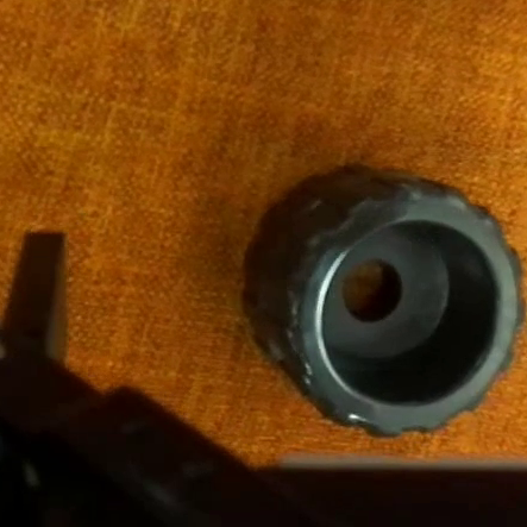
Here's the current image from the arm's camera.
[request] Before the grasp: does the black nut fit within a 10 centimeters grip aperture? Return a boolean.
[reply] true
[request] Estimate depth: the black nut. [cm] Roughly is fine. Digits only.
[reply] 20
